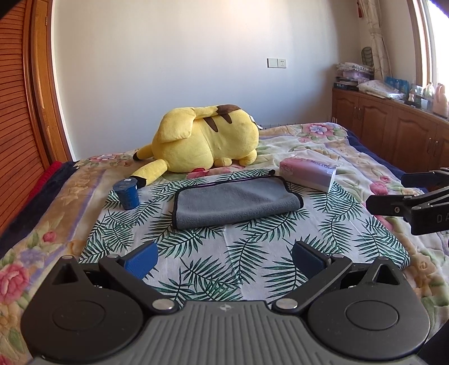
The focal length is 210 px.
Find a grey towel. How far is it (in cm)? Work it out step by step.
Position in the image: (236, 203)
Edge pixels: (172, 210), (296, 192)
Size in the image = sqrt((296 - 172)**2 + (210 - 192)**2) = 125 px
True size ~ 27.9 cm
Distance = focal length * true size / size in the image = 210 * 27.9 / 125 = 46.9 cm
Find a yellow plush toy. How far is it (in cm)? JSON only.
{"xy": [205, 143], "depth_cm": 66.9}
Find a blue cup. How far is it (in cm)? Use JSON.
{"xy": [128, 194], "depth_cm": 46.8}
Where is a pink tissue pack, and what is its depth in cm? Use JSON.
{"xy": [309, 173], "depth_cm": 51.1}
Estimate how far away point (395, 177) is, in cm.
58.1
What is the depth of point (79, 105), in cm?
129.7
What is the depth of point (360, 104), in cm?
128.4
